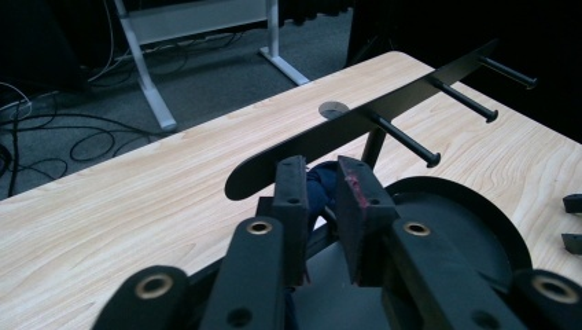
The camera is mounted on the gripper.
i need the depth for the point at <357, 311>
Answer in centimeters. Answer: 26.6 cm
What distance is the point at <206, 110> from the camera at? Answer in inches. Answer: 56.5 in
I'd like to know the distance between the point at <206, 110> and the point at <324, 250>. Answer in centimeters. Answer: 126.3 cm
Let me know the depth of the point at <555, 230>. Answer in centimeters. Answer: 33.3 cm
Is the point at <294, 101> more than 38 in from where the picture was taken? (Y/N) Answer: N
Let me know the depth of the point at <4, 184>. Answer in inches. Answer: 44.4 in
